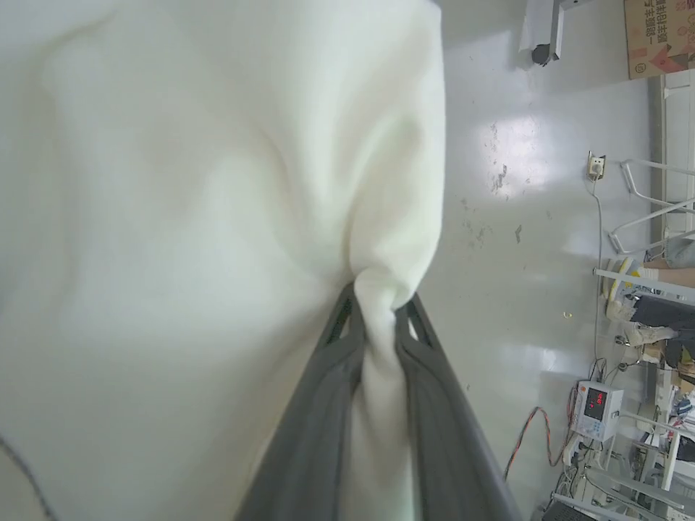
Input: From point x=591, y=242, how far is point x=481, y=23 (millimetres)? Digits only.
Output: 1139
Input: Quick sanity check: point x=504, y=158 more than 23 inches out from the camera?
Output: Yes
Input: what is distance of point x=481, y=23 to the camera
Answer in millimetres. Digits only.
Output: 881
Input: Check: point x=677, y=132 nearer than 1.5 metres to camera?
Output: No
